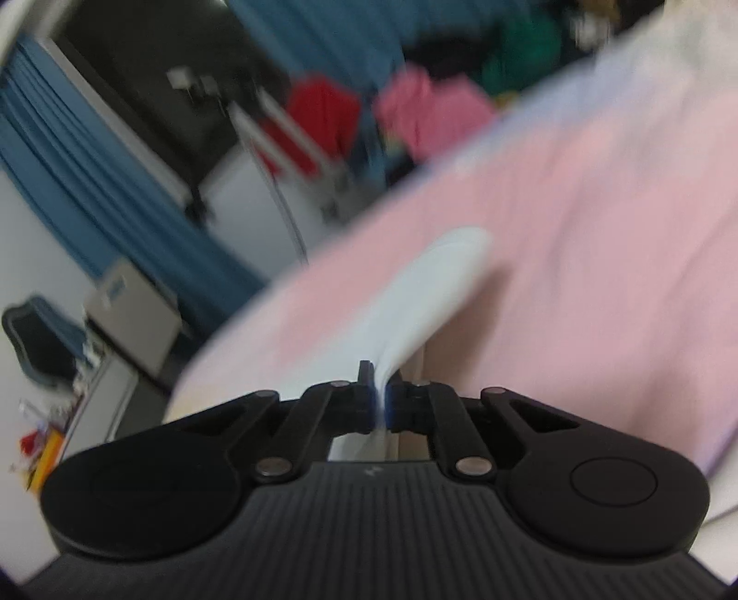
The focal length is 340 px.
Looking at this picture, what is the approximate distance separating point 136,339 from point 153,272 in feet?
2.175

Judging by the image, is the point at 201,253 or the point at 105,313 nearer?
the point at 105,313

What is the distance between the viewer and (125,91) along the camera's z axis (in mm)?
1183

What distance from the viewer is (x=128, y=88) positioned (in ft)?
3.873

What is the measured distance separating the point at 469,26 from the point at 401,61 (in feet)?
1.202

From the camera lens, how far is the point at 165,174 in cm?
146.4

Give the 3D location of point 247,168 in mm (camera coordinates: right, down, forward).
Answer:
(-595, -593, 1429)

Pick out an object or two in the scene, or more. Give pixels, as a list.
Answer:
- pink bedcover (600, 259)

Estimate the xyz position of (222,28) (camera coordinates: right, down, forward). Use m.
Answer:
(-0.714, -1.246, 1.097)

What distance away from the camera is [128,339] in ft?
3.279

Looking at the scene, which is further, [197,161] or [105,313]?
[197,161]

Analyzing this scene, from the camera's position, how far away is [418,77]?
3.589ft

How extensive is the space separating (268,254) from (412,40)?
1.217 m

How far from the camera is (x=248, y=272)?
169.5cm

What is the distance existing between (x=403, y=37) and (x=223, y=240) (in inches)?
50.61

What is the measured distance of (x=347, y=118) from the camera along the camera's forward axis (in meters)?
1.019

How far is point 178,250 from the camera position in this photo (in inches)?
59.06
